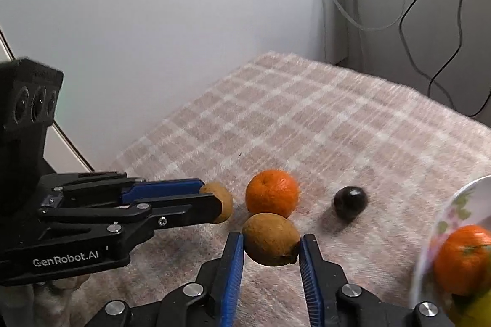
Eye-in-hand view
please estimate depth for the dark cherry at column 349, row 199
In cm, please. 17.0 cm
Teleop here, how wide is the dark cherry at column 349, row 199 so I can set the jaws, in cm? 2.5 cm
